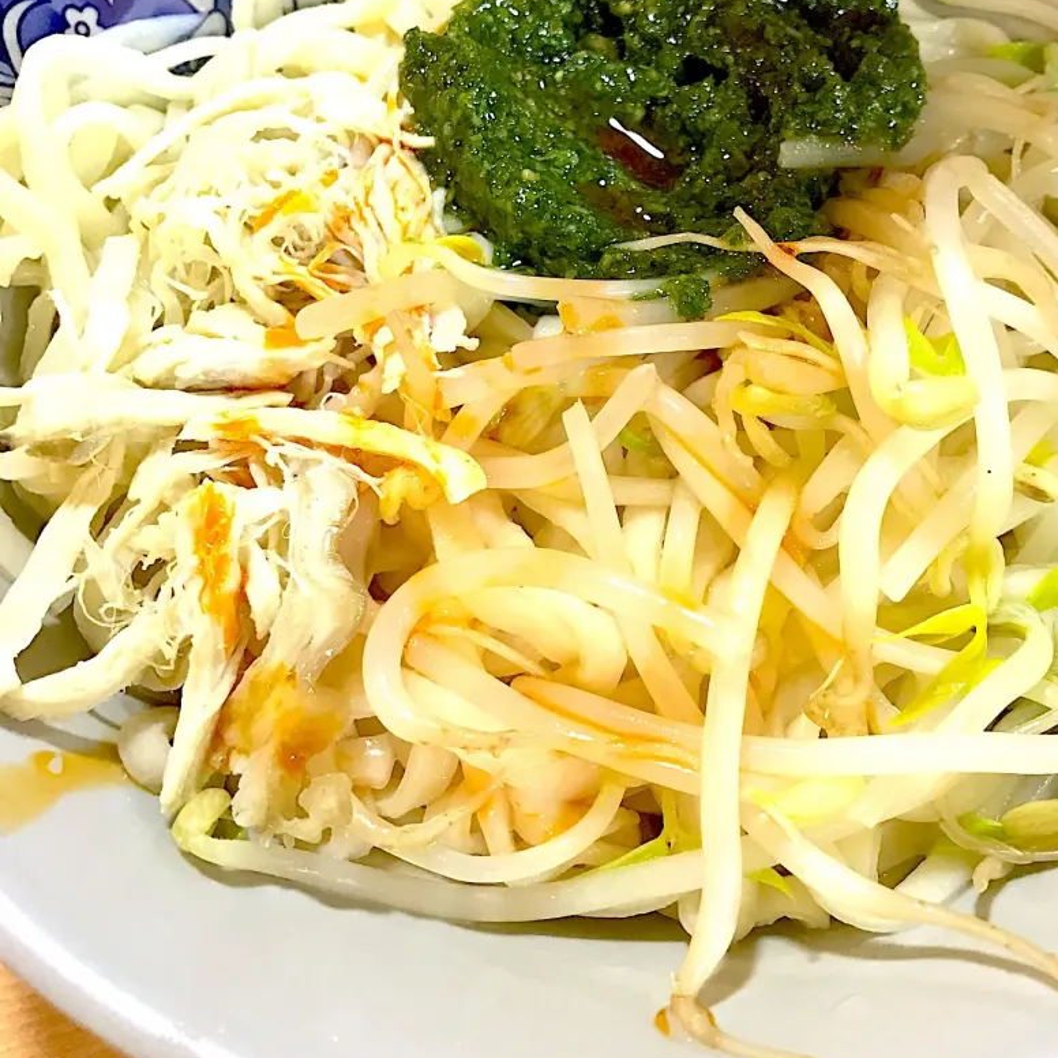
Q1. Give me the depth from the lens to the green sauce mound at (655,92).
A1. The green sauce mound at (655,92) is at a depth of 214 millimetres.

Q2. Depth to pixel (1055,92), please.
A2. The camera sees pixel (1055,92) at a depth of 224 millimetres.

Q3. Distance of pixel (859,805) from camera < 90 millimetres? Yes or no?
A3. No

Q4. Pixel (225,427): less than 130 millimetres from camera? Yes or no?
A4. No

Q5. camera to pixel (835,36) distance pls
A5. The estimated depth of pixel (835,36) from the camera is 221 millimetres.

